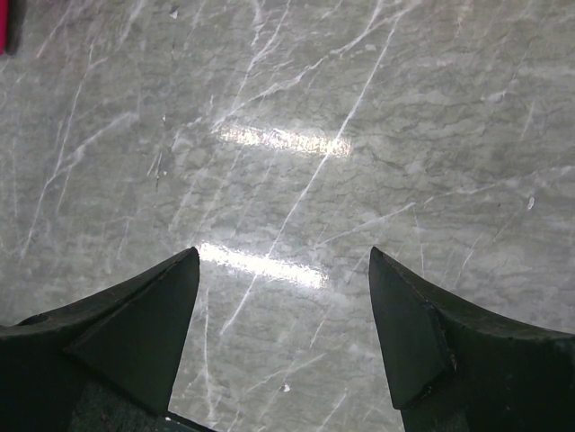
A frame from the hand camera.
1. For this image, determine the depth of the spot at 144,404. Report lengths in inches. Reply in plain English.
Roughly 3.8 inches from the viewpoint.
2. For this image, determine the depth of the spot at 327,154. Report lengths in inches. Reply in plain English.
Roughly 12.2 inches from the viewpoint.
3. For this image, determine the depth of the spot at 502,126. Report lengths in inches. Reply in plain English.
Roughly 10.4 inches from the viewpoint.
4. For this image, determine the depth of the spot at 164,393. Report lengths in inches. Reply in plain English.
Roughly 4.4 inches from the viewpoint.
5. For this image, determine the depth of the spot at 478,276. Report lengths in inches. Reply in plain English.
Roughly 10.8 inches from the viewpoint.
